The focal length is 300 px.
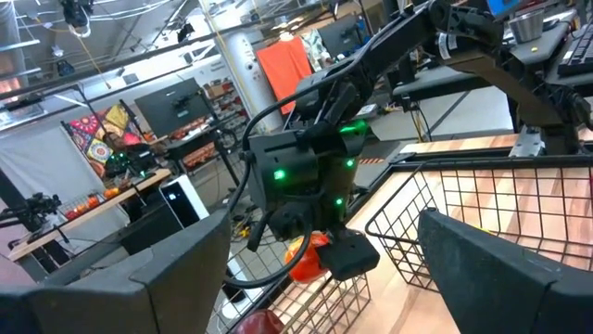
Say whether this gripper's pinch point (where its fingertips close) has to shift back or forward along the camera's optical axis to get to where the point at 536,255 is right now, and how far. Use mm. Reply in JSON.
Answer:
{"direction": "back", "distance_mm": 39}

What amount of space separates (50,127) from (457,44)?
15.249 feet

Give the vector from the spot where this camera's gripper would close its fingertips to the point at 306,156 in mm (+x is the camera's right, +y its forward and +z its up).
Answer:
(-3, 193, 33)

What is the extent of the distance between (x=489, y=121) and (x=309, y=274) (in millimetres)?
3049

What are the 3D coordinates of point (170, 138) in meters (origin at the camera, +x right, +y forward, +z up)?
(-1.387, 3.234, 0.336)

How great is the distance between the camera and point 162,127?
121.96 inches

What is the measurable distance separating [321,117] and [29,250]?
286.4 cm

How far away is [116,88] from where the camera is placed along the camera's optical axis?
4344 millimetres

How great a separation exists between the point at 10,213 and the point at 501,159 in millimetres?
3541

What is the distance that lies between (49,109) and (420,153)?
4.462 meters

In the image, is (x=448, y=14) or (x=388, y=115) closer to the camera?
(x=448, y=14)

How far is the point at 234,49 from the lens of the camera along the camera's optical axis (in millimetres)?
4692

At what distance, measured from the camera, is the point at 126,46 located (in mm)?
4485

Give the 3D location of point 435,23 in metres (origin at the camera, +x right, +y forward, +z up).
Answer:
(0.165, 0.362, 0.177)

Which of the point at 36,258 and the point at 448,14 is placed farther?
the point at 36,258

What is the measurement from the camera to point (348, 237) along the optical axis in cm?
36.9

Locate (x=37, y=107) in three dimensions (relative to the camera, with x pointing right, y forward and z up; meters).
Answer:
(-3.173, 3.599, 0.759)

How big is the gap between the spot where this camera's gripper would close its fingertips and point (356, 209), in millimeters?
645

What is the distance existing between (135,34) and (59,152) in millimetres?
2048

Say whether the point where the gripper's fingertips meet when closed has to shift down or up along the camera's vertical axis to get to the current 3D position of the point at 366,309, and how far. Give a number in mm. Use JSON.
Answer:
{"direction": "down", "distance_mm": 197}

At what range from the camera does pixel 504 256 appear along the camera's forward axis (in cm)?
6.9

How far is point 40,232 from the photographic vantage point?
96.59 inches

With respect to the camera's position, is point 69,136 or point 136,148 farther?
point 69,136

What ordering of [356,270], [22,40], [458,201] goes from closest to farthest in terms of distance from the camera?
[356,270]
[458,201]
[22,40]

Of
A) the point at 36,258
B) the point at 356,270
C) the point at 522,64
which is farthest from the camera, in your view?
the point at 36,258

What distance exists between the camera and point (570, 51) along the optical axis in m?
0.822

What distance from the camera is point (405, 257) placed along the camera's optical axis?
48.3 centimetres
